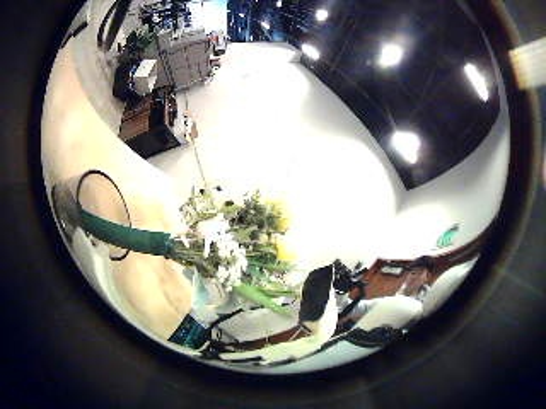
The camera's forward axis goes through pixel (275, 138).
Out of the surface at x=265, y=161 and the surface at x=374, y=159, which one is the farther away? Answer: surface at x=374, y=159
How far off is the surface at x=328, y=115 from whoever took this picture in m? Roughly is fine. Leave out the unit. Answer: 2.2
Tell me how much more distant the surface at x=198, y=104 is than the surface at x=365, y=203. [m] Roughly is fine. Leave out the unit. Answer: 0.3
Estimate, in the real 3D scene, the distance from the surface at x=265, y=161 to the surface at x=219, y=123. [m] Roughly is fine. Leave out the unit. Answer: 0.8
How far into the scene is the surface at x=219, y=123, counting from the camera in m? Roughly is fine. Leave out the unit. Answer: 1.7
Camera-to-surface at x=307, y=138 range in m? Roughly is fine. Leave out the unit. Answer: 1.8
